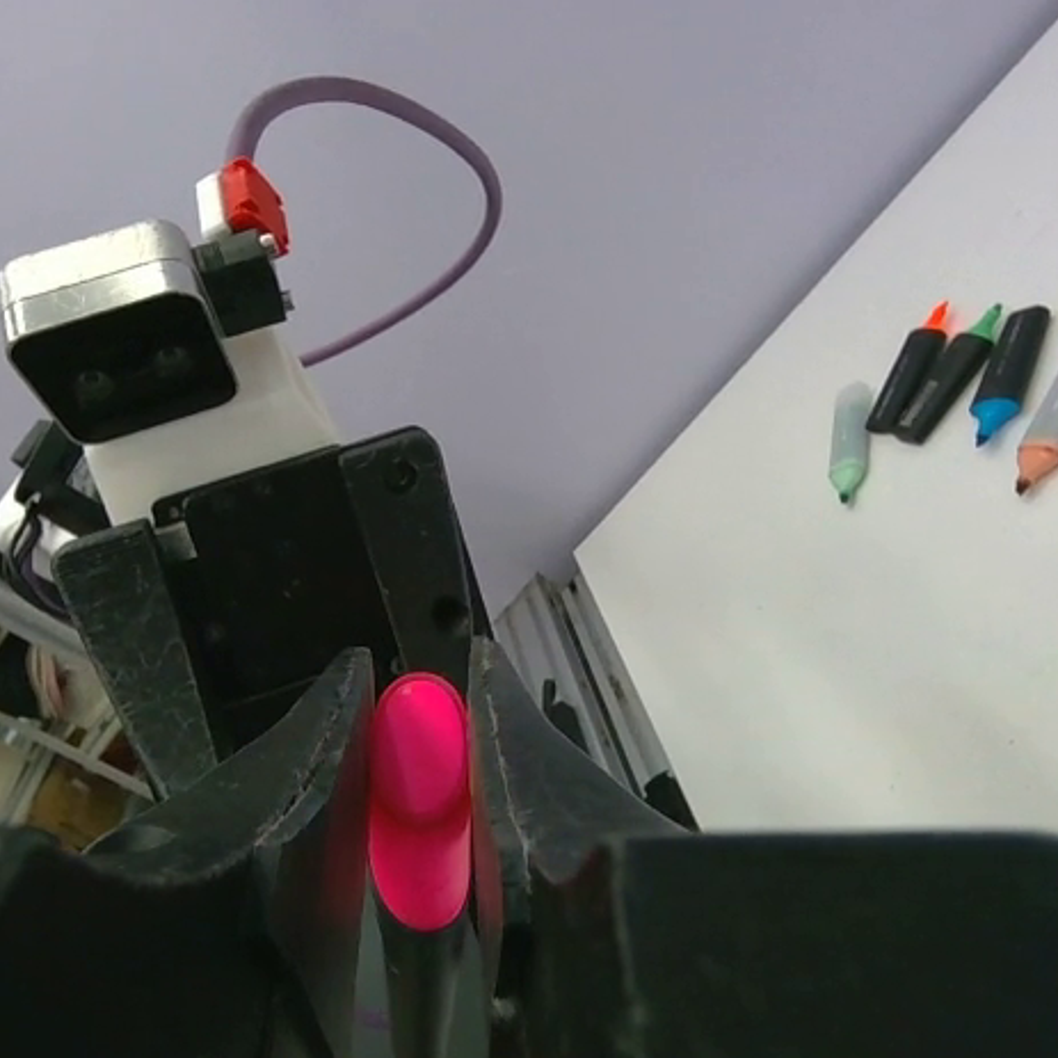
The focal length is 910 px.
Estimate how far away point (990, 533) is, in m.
0.472
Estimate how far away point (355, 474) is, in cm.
20.5
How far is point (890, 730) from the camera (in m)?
0.456
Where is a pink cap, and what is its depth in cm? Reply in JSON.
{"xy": [419, 723], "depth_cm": 13.4}
